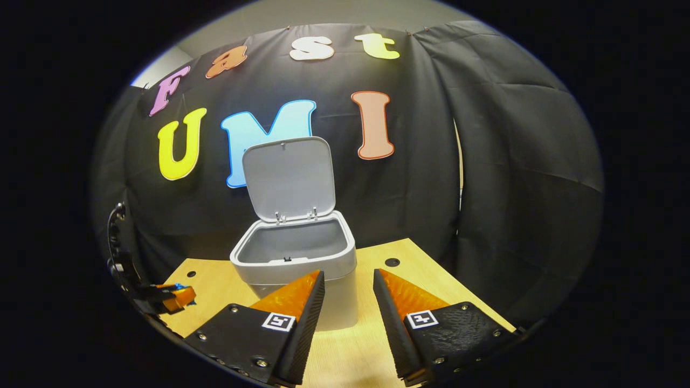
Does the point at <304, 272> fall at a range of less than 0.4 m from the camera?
Yes

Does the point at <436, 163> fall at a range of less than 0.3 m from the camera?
No

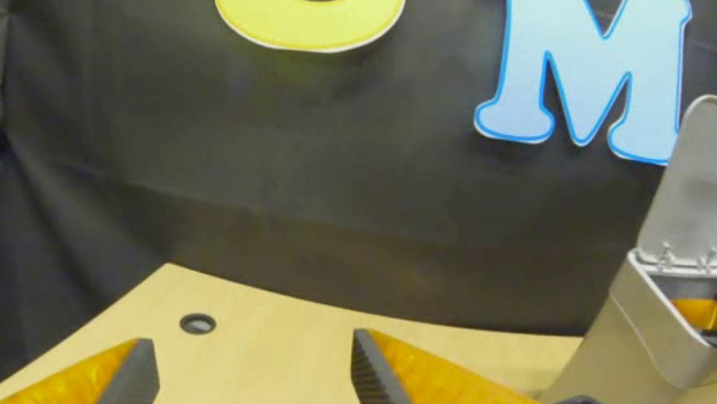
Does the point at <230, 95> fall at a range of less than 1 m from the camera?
Yes

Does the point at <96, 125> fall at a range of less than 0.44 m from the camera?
No

